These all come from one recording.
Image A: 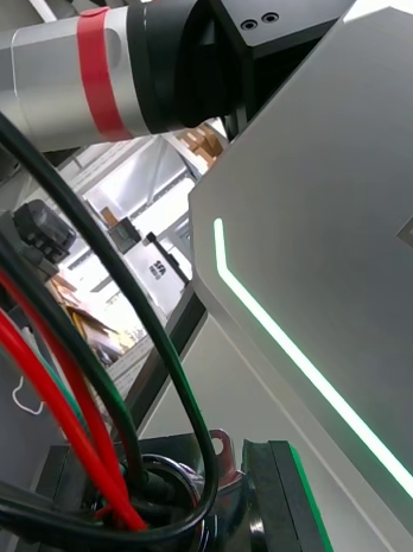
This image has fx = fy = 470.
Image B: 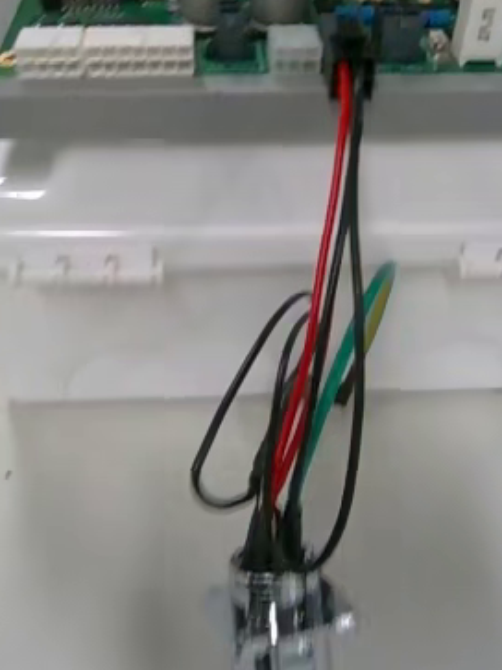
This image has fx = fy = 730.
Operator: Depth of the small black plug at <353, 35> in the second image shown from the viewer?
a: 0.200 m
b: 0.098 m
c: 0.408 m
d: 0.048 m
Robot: a
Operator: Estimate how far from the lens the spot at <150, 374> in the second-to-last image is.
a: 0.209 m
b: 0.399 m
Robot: a
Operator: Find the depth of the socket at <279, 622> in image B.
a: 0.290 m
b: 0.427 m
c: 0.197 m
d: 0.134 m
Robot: c
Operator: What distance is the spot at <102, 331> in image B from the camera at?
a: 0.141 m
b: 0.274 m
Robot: b
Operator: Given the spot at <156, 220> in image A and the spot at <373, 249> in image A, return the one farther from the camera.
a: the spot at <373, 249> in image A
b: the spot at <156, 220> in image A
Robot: b
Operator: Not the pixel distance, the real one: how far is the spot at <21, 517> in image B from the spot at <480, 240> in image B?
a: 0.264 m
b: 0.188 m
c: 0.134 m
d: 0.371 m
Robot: b
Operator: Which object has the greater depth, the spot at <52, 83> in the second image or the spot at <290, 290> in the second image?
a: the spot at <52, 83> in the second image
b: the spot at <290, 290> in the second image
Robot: b
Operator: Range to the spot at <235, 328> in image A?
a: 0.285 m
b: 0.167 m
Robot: b
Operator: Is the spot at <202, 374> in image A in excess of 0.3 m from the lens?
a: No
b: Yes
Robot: a
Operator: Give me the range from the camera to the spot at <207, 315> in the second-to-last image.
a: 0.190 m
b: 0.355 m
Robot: a
